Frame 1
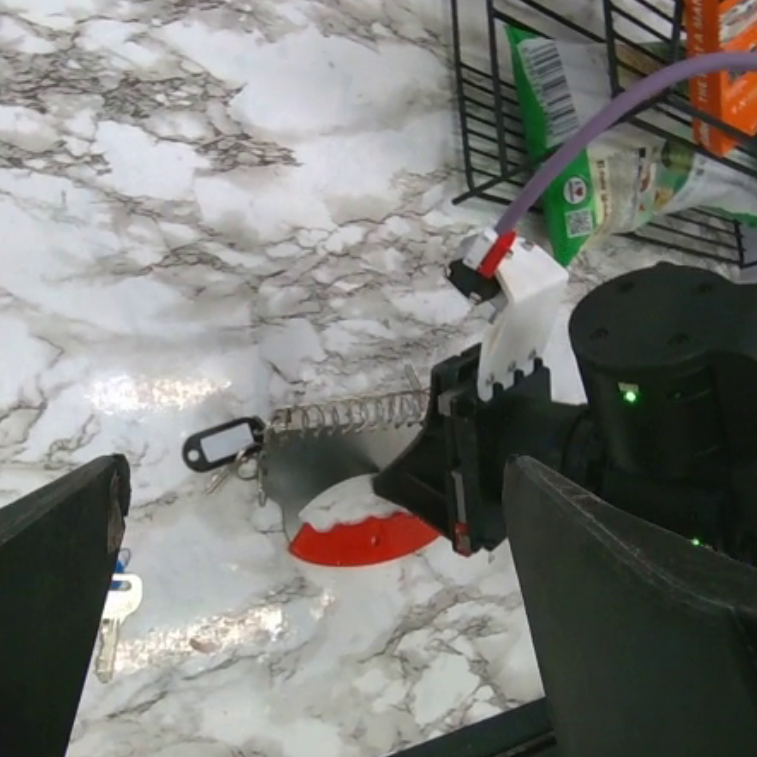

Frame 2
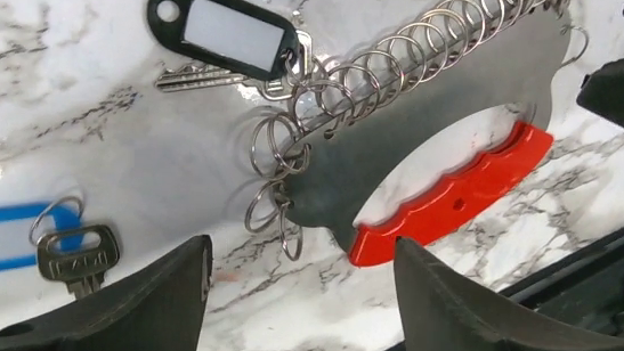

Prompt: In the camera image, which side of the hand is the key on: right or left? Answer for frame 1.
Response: left

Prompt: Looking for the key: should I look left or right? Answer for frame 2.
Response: left

